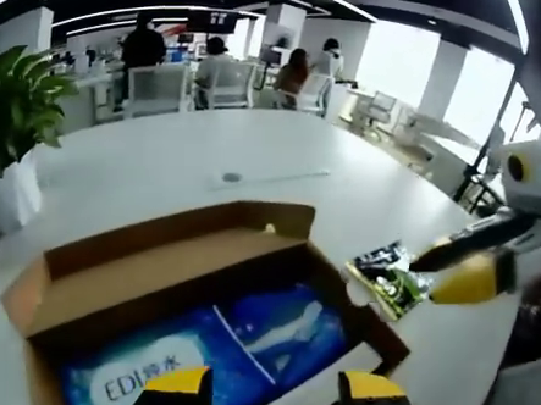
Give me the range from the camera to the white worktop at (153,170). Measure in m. 0.529
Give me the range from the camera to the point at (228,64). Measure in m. 2.304
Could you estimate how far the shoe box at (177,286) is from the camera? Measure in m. 0.196
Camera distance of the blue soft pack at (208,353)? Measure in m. 0.184
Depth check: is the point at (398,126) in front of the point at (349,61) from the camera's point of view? Yes.
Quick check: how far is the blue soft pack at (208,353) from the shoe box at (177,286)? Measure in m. 0.063
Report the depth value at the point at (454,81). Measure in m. 3.341
